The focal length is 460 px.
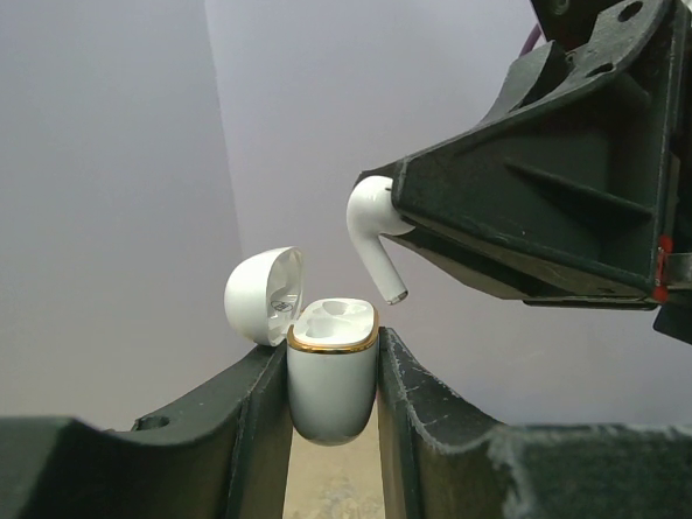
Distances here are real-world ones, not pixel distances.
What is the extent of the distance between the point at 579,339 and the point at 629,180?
574 millimetres

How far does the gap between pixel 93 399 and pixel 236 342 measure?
0.291 m

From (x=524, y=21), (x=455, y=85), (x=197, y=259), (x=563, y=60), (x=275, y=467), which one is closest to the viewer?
(x=275, y=467)

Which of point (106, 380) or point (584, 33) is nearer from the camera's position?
point (584, 33)

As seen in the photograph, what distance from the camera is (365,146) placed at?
723 millimetres

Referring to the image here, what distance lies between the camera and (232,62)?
81.0 cm

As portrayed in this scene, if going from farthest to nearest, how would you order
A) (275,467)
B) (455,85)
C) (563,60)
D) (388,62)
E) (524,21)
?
(388,62) > (455,85) > (524,21) > (563,60) > (275,467)

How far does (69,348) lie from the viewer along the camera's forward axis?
627 mm

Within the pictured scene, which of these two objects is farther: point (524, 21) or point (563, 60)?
point (524, 21)

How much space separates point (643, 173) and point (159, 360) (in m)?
0.762

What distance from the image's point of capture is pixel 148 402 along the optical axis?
2.422ft

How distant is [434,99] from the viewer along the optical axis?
2.137 ft

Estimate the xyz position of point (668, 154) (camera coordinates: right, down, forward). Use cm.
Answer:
(9.5, -3.1, 12.9)

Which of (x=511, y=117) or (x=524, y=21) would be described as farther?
(x=524, y=21)

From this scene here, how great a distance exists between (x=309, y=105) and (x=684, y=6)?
660 mm

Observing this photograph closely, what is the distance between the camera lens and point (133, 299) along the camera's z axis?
70.8 centimetres

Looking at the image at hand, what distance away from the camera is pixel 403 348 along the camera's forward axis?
0.407ft

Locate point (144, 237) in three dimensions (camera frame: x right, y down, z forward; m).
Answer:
(-0.315, -0.035, 0.720)

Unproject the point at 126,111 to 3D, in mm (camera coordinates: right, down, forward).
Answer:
(-325, -220, 686)

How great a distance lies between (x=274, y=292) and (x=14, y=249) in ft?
1.950

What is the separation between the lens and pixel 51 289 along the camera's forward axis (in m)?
0.605

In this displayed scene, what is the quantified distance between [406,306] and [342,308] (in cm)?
63.8

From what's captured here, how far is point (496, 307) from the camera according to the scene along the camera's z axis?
0.681 m
